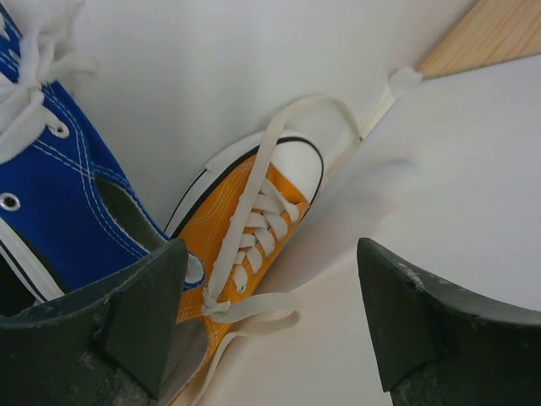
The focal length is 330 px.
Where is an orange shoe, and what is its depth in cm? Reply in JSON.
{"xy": [237, 215], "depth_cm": 23.7}
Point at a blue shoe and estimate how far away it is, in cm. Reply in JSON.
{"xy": [76, 224], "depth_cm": 14.4}
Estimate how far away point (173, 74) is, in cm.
24.4
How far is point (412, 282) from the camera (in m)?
0.092
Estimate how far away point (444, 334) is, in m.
0.072
